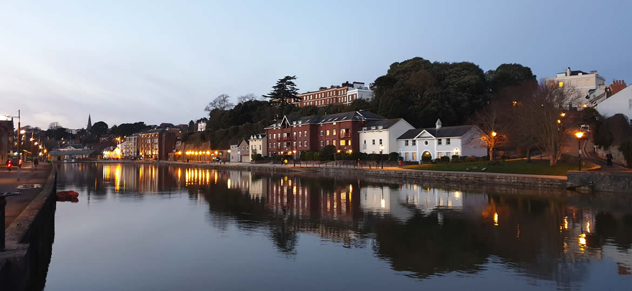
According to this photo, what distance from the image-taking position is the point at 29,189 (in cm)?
2548

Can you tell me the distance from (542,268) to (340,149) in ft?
208

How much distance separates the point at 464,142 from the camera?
194 ft

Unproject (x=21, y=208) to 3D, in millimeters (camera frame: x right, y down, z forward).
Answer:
(-12658, 2732, 17297)

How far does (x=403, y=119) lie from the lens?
227 feet

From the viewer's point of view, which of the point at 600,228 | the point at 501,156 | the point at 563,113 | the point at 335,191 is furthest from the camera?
the point at 501,156

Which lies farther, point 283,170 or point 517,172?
point 283,170

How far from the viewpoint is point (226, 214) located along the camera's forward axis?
23953 millimetres

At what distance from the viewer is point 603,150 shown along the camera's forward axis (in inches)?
1721

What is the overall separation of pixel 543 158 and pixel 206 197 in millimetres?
42396

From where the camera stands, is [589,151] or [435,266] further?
[589,151]

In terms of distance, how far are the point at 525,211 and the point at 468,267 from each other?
12583mm

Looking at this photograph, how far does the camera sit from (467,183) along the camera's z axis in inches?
1518

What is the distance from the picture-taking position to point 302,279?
39.6 feet

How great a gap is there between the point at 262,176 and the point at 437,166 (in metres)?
24.8

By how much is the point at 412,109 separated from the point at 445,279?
6516 cm

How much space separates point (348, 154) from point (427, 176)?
28.2 meters

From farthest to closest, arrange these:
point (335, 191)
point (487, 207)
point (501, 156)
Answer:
point (501, 156) > point (335, 191) > point (487, 207)

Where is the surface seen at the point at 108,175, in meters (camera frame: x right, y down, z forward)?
(-33.17, 4.79, 64.19)

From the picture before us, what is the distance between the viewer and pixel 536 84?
72688 millimetres

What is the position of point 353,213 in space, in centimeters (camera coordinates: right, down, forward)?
(216, 396, 2350)

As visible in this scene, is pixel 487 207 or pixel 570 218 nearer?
pixel 570 218

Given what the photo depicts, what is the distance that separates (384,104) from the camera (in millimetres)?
77812
